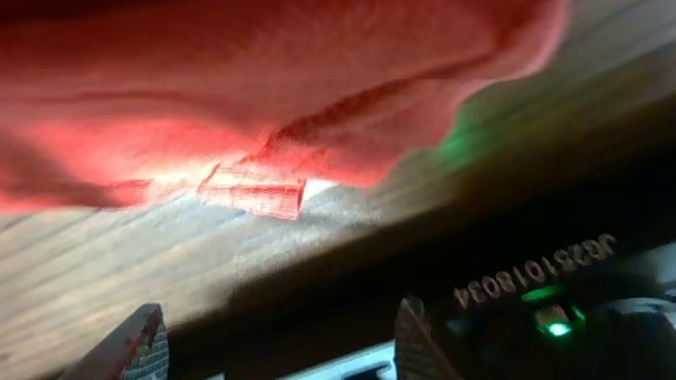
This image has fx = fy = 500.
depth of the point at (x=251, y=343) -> 17.1 centimetres
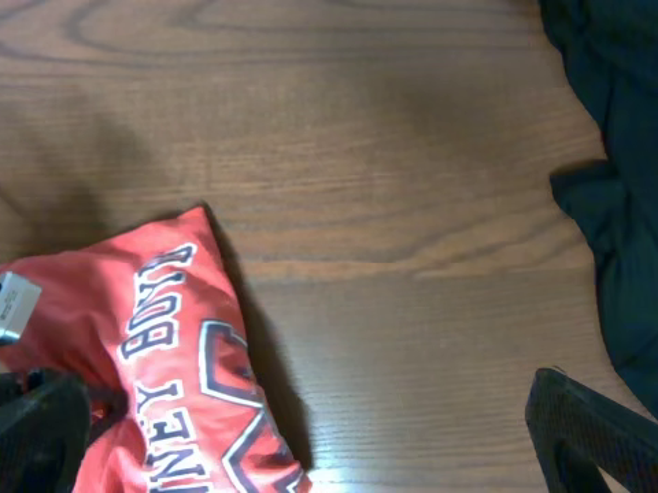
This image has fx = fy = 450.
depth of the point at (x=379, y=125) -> 38.3 centimetres
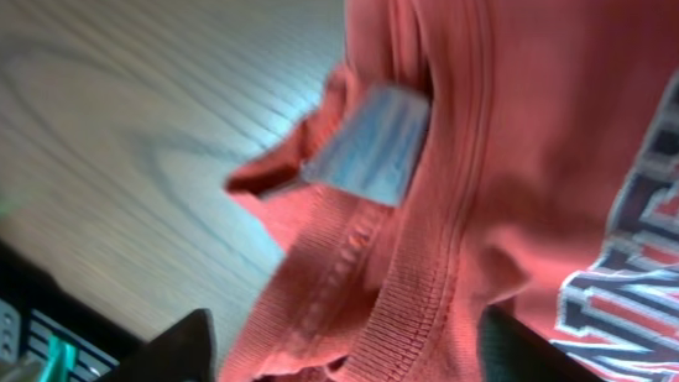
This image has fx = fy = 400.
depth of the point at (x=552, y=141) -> 11.0 centimetres
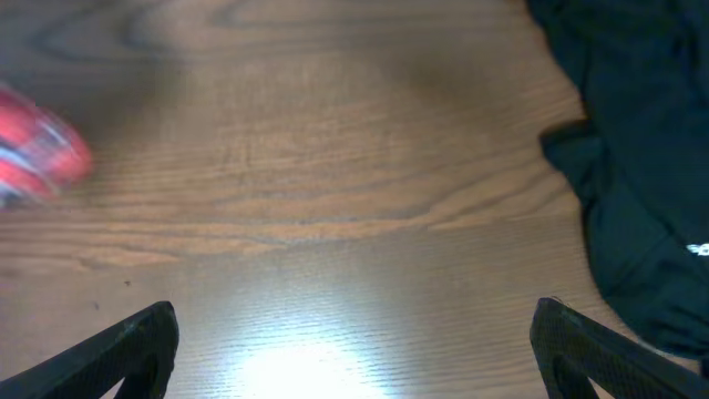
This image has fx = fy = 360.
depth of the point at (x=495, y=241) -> 34.1 centimetres
